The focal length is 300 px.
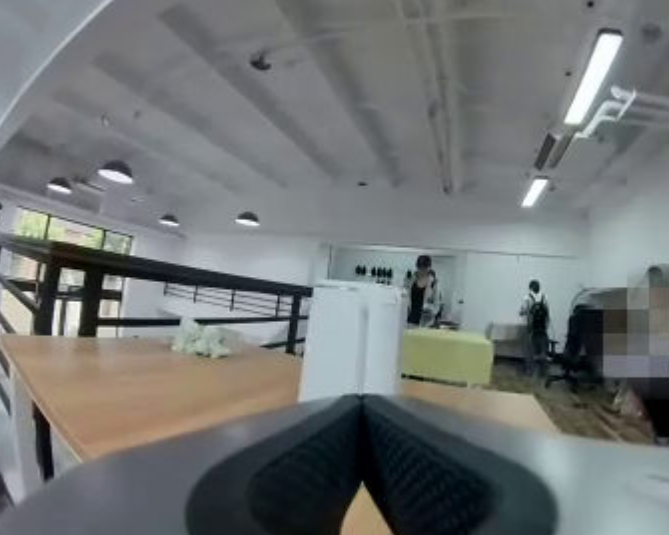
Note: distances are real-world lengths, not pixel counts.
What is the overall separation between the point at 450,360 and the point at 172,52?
5.035m

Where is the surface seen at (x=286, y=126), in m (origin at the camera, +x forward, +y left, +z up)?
(5.150, 0.903, 2.542)

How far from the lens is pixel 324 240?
6.927 metres

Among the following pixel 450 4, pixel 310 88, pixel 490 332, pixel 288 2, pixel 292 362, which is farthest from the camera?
pixel 490 332

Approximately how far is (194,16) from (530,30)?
12.192ft

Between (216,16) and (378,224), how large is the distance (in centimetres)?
495.4

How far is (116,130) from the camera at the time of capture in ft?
16.437

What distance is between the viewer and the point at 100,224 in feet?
20.432

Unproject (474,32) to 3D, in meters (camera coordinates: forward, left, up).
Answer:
(2.326, -1.349, 2.354)

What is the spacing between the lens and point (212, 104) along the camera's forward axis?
186.15 inches

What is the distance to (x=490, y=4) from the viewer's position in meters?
1.957

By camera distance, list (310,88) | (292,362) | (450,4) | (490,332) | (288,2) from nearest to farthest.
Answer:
(292,362)
(450,4)
(288,2)
(310,88)
(490,332)

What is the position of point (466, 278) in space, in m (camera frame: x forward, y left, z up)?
(5.946, -2.751, -0.248)

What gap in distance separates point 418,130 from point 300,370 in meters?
4.793

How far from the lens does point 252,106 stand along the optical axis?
4.522 metres

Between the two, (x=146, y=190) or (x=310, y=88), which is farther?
(x=146, y=190)

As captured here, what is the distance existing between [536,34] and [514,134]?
1.963 metres

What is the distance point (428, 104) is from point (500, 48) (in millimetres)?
1207

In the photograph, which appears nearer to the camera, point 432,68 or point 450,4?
point 450,4

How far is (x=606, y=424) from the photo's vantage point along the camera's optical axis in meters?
2.278

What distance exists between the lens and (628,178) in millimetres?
3530

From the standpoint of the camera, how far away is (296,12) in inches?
102.42

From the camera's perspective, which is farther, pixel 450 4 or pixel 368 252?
pixel 368 252
